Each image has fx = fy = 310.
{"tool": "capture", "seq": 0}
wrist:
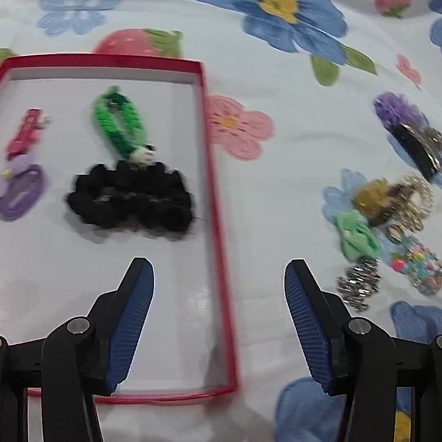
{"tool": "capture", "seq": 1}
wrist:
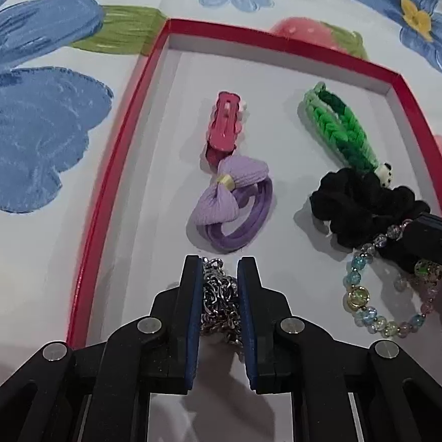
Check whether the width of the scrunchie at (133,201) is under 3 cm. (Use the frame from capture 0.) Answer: no
